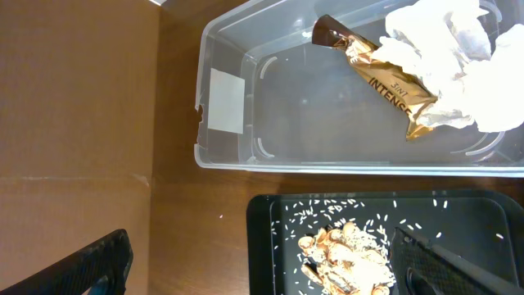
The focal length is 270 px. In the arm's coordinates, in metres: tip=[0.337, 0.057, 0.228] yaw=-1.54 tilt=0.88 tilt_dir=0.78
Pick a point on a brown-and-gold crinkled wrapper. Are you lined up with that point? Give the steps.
Brown-and-gold crinkled wrapper: pixel (397, 85)
Where the gripper would land if lowered vertically: (404, 207)
Error right in the picture ≈ 0.009 m (measured in the arm's xy plane; from this camera angle, the point appears left of the landing spot)
Error up in the picture ≈ 0.118 m
Picture right, in the arm's axes = (cos(yaw), sin(yaw)) = (cos(-1.54), sin(-1.54)) = (0.031, -1.000)
Picture up, in the arm's axes = (-sin(yaw), cos(yaw)) = (1.000, 0.031)
Move = error right × picture right + error up × picture up = 0.009 × (0.031, -1.000) + 0.118 × (1.000, 0.031) = (0.118, -0.005) m
Goal = tip + move = (0.337, 0.057) + (0.118, -0.005) = (0.455, 0.052) m
Length of the move = √(0.118² + (-0.005)²) = 0.118 m
Lined up (within 0.02 m)? 0.118 ≥ 0.02, so no
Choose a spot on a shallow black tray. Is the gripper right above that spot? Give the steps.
Shallow black tray: pixel (483, 214)
Where the gripper would land if lowered vertically: (404, 207)
Error right in the picture ≈ 0.063 m
Error up in the picture ≈ -0.003 m
Picture right, in the arm's axes = (cos(yaw), sin(yaw)) = (cos(-1.54), sin(-1.54)) = (0.031, -1.000)
Picture up, in the arm's axes = (-sin(yaw), cos(yaw)) = (1.000, 0.031)
Move = error right × picture right + error up × picture up = 0.063 × (0.031, -1.000) + (-0.003) × (1.000, 0.031) = (-0.001, -0.063) m
Goal = tip + move = (0.337, 0.057) + (-0.001, -0.063) = (0.336, -0.006) m
Length of the move = √((-0.001)² + (-0.063)²) = 0.063 m
Lined up (within 0.02 m)? 0.063 ≥ 0.02, so no
